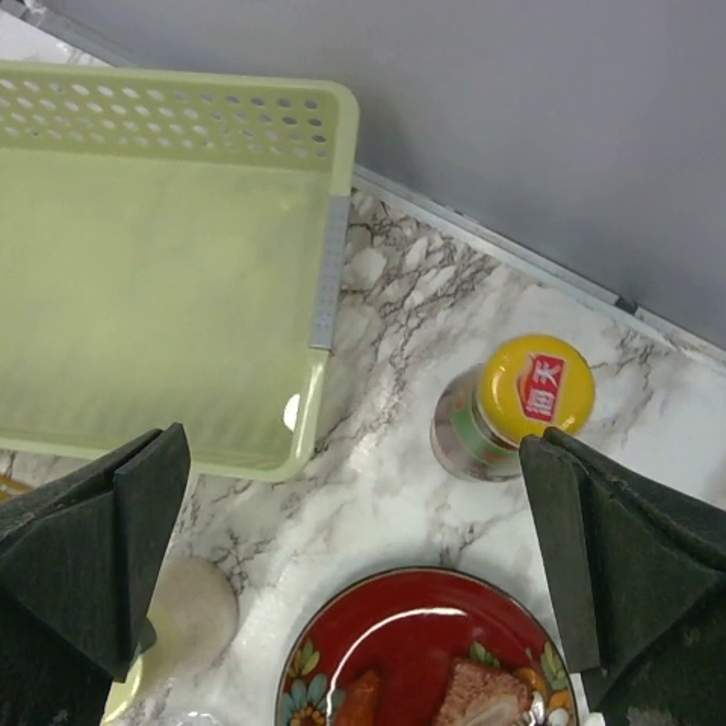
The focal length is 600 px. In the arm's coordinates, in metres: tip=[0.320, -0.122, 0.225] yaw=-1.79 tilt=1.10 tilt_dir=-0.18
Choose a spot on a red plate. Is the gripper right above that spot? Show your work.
Red plate: pixel (400, 623)
Spot straight below the gripper: (403, 478)
Gap right in the picture: about -0.003 m
Gap up in the picture: about -0.079 m
Picture right, in the arm's axes = (cos(yaw), sin(yaw)) = (cos(-1.79), sin(-1.79)) = (-0.217, -0.976)
Picture up, in the arm's axes = (-sin(yaw), cos(yaw)) = (0.976, -0.217)
Move = gap right * picture right + gap up * picture up = -0.003 * (-0.217, -0.976) + (-0.079) * (0.976, -0.217) = (-0.076, 0.020) m
Goal = tip + move = (0.320, -0.122) + (-0.076, 0.020) = (0.244, -0.102) m
Length of the move = sqrt((-0.076)^2 + 0.020^2) = 0.079 m
Lined up (within 0.02 m)? 0.079 >= 0.02, so no
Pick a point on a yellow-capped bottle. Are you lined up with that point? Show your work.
Yellow-capped bottle: pixel (534, 384)
Spot straight below the gripper: (403, 478)
Gap right in the picture: about 0.048 m
Gap up in the picture: about 0.018 m
Picture right, in the arm's axes = (cos(yaw), sin(yaw)) = (cos(-1.79), sin(-1.79)) = (-0.217, -0.976)
Picture up, in the arm's axes = (-sin(yaw), cos(yaw)) = (0.976, -0.217)
Move = gap right * picture right + gap up * picture up = 0.048 * (-0.217, -0.976) + 0.018 * (0.976, -0.217) = (0.007, -0.051) m
Goal = tip + move = (0.320, -0.122) + (0.007, -0.051) = (0.327, -0.173) m
Length of the move = sqrt(0.007^2 + (-0.051)^2) = 0.051 m
Lined up (within 0.02 m)? 0.051 >= 0.02, so no
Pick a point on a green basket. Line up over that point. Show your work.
Green basket: pixel (118, 241)
Spot straight below the gripper: (403, 478)
Gap right in the picture: about -0.183 m
Gap up in the picture: about 0.157 m
Picture right, in the arm's axes = (cos(yaw), sin(yaw)) = (cos(-1.79), sin(-1.79)) = (-0.217, -0.976)
Picture up, in the arm's axes = (-sin(yaw), cos(yaw)) = (0.976, -0.217)
Move = gap right * picture right + gap up * picture up = -0.183 * (-0.217, -0.976) + 0.157 * (0.976, -0.217) = (0.193, 0.145) m
Goal = tip + move = (0.320, -0.122) + (0.193, 0.145) = (0.513, 0.023) m
Length of the move = sqrt(0.193^2 + 0.145^2) = 0.241 m
Lined up before the move (within 0.02 m)? 0.241 >= 0.02, so no
